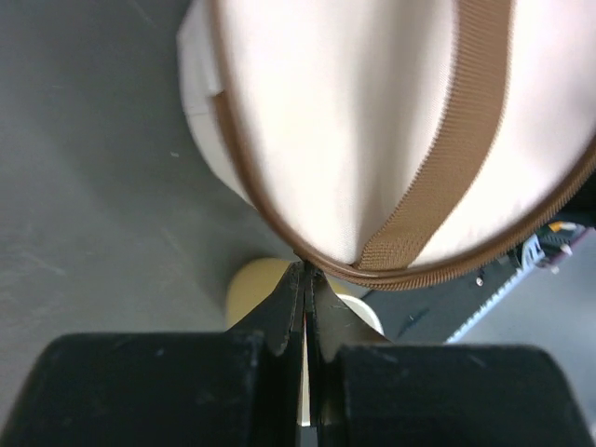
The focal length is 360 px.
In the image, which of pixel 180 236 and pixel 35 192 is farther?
pixel 180 236

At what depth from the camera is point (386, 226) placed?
130 millimetres

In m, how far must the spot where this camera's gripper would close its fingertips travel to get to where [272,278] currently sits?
0.08

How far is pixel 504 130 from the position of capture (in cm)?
13.2

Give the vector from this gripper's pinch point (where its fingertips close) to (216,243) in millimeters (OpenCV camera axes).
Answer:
(-64, -5, 116)

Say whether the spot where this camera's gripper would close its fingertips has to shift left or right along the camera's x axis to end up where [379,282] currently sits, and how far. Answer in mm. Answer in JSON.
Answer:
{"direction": "right", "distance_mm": 28}

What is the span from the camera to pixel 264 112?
0.12 meters

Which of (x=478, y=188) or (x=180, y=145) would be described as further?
(x=180, y=145)

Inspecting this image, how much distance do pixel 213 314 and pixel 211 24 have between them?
214 millimetres

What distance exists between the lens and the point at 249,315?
0.09 meters

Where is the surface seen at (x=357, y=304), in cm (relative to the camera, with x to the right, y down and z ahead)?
(3.0, 4.4, 20.1)

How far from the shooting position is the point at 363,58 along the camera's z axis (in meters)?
0.12

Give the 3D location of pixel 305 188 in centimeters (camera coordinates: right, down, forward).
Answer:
(0.1, -1.2, 12.5)

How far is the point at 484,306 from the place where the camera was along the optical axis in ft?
1.35

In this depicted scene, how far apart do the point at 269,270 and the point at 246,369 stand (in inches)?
8.29

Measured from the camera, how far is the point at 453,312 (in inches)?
15.34

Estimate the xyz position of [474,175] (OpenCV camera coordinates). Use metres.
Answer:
(0.062, -0.018, 0.131)

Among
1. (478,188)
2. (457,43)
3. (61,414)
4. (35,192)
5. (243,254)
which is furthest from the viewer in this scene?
(243,254)

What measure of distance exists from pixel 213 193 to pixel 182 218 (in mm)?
28

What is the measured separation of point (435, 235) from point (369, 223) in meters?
0.03

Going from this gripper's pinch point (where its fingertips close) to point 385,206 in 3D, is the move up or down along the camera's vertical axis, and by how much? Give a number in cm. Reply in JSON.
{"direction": "up", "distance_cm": 2.6}

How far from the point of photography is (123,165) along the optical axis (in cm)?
22.8

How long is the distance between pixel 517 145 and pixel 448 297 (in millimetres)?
277

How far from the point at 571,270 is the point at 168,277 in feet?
1.64

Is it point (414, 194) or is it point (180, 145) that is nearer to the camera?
point (414, 194)

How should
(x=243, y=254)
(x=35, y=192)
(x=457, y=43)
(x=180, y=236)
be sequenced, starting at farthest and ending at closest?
1. (x=243, y=254)
2. (x=180, y=236)
3. (x=35, y=192)
4. (x=457, y=43)

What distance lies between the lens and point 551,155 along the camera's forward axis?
0.14 meters
